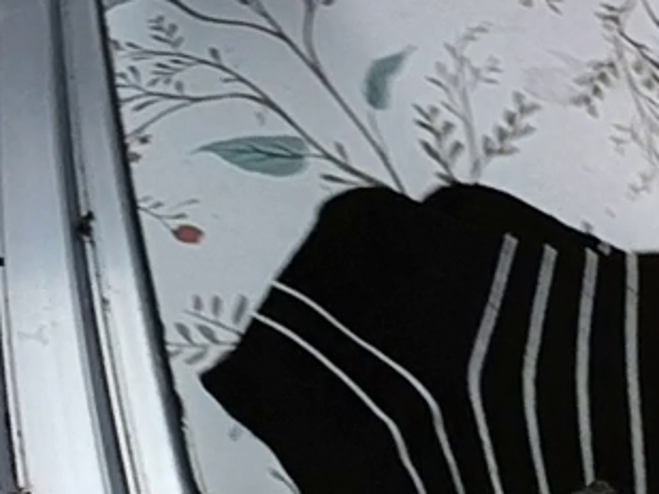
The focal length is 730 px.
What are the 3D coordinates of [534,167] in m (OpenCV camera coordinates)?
(0.058, -0.022, 0.199)

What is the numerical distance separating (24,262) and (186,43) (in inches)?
3.65

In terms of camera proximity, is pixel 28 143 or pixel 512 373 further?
pixel 28 143

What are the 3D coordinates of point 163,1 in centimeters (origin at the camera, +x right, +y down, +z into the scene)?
(-6.1, -8.9, 24.9)

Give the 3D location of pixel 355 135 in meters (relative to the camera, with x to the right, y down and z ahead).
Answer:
(0.008, -0.033, 0.210)

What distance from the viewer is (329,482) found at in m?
0.151

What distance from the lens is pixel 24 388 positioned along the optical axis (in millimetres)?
178

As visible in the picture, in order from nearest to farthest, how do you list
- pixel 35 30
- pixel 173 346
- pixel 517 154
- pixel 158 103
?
pixel 173 346 → pixel 517 154 → pixel 158 103 → pixel 35 30

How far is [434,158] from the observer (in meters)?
0.203

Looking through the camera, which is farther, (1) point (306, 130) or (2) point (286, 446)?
(1) point (306, 130)

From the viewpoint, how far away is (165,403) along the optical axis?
0.571 ft

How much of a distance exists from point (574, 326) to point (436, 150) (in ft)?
0.219

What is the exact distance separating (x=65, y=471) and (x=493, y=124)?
0.496ft

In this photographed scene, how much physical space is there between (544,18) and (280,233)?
11.6cm

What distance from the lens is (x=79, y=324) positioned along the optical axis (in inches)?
7.33

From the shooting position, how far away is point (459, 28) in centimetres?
22.9

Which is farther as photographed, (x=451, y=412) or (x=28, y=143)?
(x=28, y=143)

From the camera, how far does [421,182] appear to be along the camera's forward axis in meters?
0.200

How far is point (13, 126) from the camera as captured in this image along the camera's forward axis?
22.4cm

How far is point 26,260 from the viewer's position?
0.198 meters

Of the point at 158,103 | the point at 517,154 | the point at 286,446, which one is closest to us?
the point at 286,446

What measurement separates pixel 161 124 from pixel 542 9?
13.2 centimetres

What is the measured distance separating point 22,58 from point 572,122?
19.0cm
